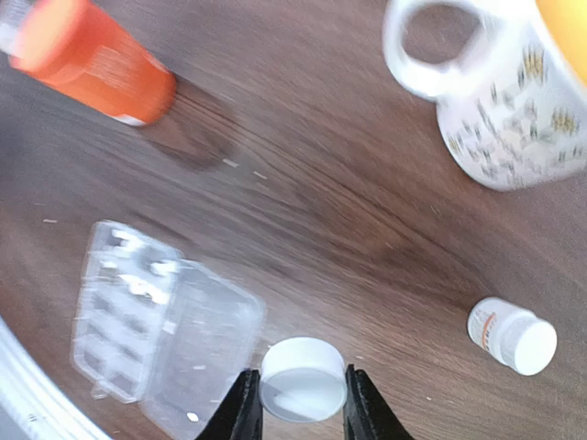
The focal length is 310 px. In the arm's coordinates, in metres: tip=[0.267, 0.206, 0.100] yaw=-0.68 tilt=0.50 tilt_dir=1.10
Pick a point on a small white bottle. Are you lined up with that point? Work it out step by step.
Small white bottle: pixel (520, 339)
Going straight down, the gripper lands at: (302, 384)
Gap right in the picture ≈ 0.103 m
Gap up in the picture ≈ -0.005 m (measured parallel to the ground, though from here the point appears above the landing spot)
Picture right, in the arm's axes = (cos(yaw), sin(yaw)) = (cos(-0.68), sin(-0.68)) = (0.778, -0.629)
Picture up, in the arm's axes = (-sin(yaw), cos(yaw)) = (0.629, 0.778)
Move = gap right × picture right + gap up × picture up = 0.103 × (0.778, -0.629) + (-0.005) × (0.629, 0.778) = (0.077, -0.069) m
Target = tip + move = (0.267, 0.206) + (0.077, -0.069) = (0.344, 0.137) m
Distance to move = √(0.077² + (-0.069)²) = 0.103 m
Lined up (within 0.02 m)? 0.103 ≥ 0.02, so no
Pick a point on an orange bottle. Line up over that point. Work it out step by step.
Orange bottle: pixel (71, 48)
Going straight down, the gripper lands at: (302, 384)
Gap right in the picture ≈ -0.111 m
Gap up in the picture ≈ 0.140 m
Picture right, in the arm's axes = (cos(yaw), sin(yaw)) = (cos(-0.68), sin(-0.68)) = (0.778, -0.629)
Picture up, in the arm's axes = (-sin(yaw), cos(yaw)) = (0.629, 0.778)
Move = gap right × picture right + gap up × picture up = -0.111 × (0.778, -0.629) + 0.140 × (0.629, 0.778) = (0.002, 0.179) m
Target = tip + move = (0.267, 0.206) + (0.002, 0.179) = (0.269, 0.385) m
Distance to move = √(0.002² + 0.179²) = 0.179 m
Lined up before moving (within 0.02 m)? 0.179 ≥ 0.02, so no
